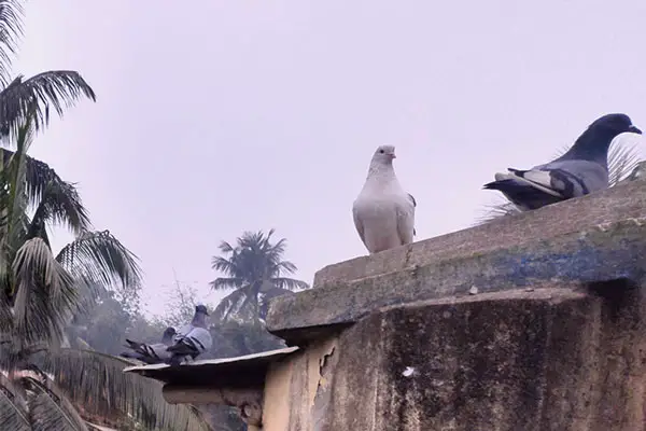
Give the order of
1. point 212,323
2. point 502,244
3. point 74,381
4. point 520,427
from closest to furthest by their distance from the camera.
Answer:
1. point 520,427
2. point 502,244
3. point 74,381
4. point 212,323

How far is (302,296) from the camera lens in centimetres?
239

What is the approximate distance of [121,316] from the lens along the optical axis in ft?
140

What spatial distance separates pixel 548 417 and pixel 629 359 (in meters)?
0.23

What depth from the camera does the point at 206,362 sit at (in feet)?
10.8

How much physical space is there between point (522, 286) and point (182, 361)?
240 centimetres

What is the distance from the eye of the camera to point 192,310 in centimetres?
3856

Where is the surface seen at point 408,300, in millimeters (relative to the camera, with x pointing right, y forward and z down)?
(223, 2004, 220)

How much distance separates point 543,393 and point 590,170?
91 cm

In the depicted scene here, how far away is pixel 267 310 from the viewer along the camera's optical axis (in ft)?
8.70

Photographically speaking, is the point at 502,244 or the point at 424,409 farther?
the point at 502,244

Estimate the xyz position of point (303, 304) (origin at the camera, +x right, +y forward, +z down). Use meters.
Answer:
(-0.06, 2.38, 0.27)

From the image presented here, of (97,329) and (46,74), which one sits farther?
(97,329)

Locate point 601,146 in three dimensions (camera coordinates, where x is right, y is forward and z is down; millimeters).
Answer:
(887, 2449, -221)

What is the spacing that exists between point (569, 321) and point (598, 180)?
0.78 m

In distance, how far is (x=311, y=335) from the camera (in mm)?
2389

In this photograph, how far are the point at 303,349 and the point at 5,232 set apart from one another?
29.3 ft

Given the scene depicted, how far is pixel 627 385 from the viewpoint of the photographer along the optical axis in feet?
5.49

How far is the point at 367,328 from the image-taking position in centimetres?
192

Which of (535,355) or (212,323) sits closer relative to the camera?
(535,355)

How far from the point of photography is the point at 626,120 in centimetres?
249

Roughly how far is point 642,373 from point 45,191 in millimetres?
11464

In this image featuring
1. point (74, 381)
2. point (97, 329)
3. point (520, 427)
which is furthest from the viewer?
point (97, 329)
